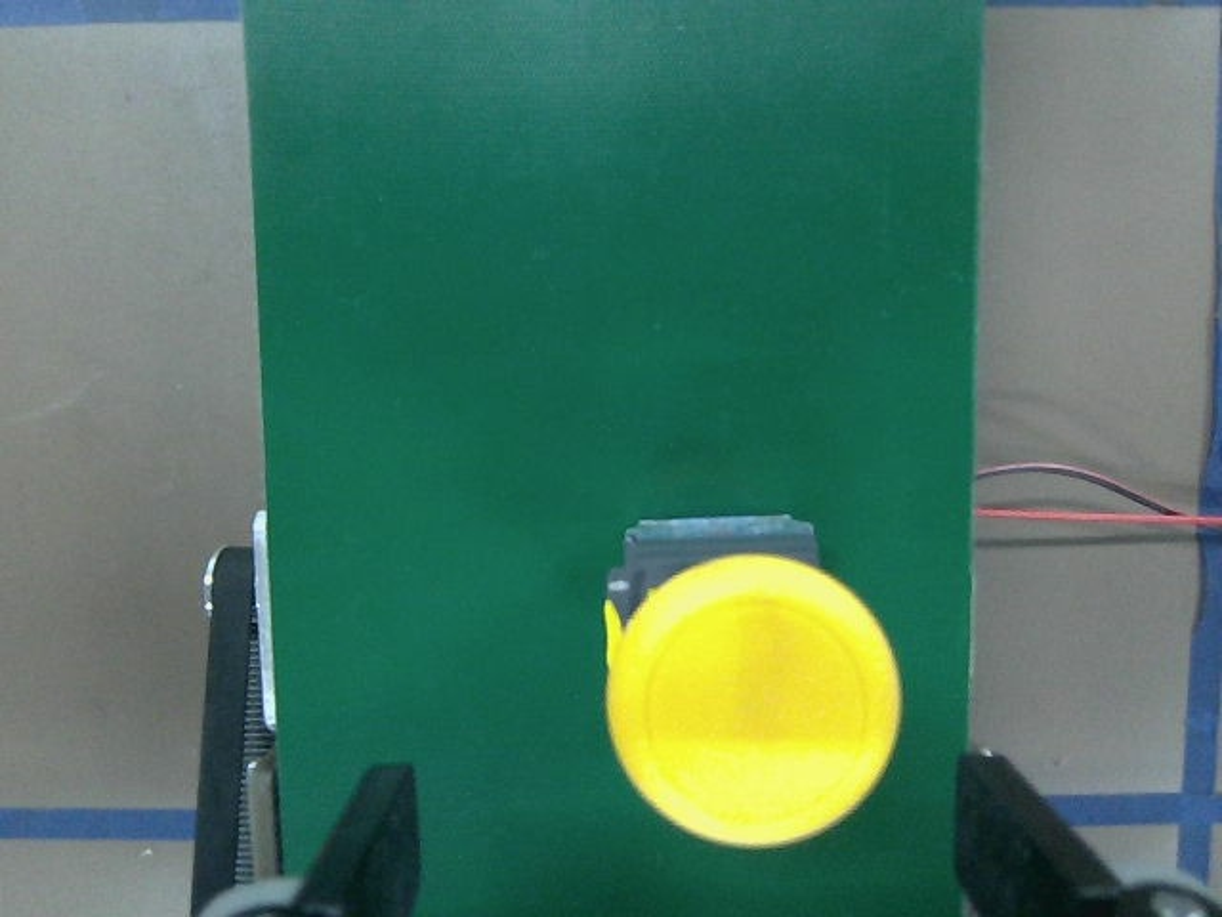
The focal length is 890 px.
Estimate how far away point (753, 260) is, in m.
0.181
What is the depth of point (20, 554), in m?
0.261
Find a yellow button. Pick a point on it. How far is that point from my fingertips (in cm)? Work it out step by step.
Where the fingertips would meet: at (680, 778), depth ≈ 16.0 cm
Yellow button: at (753, 682), depth ≈ 13.6 cm
Forward = object depth - fingertip depth = 13.6 - 16.0 = -2.4 cm
Right of the fingertips ≈ 0.9 cm
Down from the fingertips ≈ -2.3 cm
Distance = √(forward² + right² + down²) = √((-2.4)² + 0.9² + (-2.3)²) = 3.4 cm
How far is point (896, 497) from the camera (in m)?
0.185
